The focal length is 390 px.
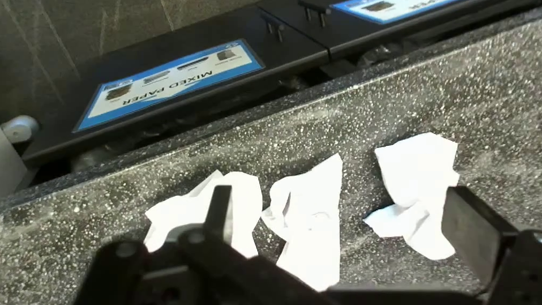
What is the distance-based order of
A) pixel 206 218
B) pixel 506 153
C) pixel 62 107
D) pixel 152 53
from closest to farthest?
1. pixel 206 218
2. pixel 506 153
3. pixel 62 107
4. pixel 152 53

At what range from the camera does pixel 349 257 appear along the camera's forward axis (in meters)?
0.496

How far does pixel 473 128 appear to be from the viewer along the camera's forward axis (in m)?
0.450

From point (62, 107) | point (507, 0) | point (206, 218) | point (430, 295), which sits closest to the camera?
point (430, 295)

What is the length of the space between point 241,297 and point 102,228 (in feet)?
1.181

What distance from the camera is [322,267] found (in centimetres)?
44.4

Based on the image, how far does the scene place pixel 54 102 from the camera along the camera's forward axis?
45.15 inches

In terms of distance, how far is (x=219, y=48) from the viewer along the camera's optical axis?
0.726m

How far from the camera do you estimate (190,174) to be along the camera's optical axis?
398 millimetres

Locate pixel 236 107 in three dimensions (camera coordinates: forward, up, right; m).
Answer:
(0.577, 0.066, -0.051)

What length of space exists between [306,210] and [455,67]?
215 millimetres

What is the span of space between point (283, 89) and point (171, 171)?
24.8 cm

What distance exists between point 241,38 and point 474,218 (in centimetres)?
67.6

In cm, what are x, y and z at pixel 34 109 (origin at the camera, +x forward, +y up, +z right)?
(114.2, 12.6, -69.4)

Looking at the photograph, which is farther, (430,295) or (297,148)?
(297,148)

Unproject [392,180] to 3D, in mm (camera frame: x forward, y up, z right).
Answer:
(412, -29, 126)

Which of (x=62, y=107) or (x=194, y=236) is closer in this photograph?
(x=194, y=236)

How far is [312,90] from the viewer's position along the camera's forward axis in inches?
16.25

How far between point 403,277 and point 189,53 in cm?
54.1

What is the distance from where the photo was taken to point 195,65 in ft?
2.224

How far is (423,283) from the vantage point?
547 millimetres

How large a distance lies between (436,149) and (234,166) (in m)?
0.202

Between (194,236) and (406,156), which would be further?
(406,156)
